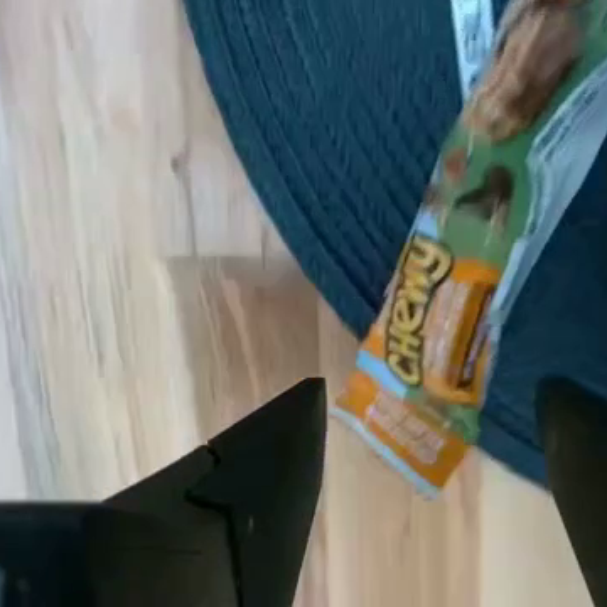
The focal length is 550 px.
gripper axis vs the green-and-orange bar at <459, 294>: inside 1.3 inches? Yes
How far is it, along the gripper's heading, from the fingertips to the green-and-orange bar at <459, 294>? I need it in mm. 16 millimetres
